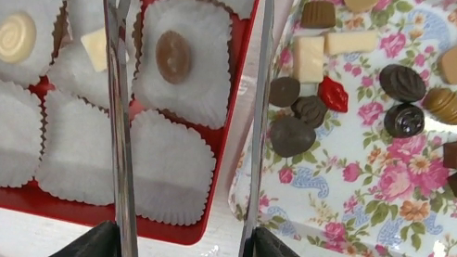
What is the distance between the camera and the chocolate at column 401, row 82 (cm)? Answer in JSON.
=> {"answer_cm": 29.9}
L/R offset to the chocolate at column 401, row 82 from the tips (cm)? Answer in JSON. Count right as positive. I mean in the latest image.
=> {"right_cm": 15.5}
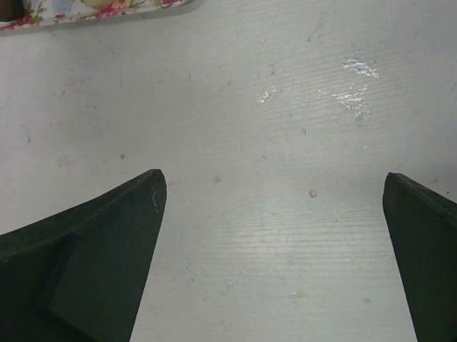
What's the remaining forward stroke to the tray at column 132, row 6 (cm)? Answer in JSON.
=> {"answer_cm": 20.5}
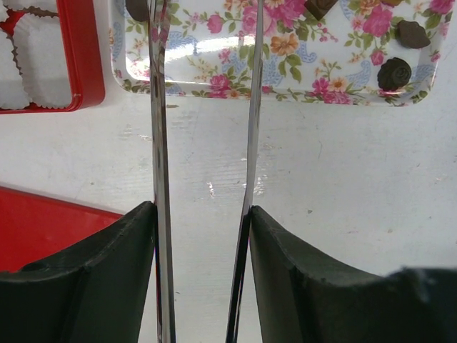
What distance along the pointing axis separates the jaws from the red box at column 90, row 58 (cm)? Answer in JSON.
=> {"answer_cm": 17.1}
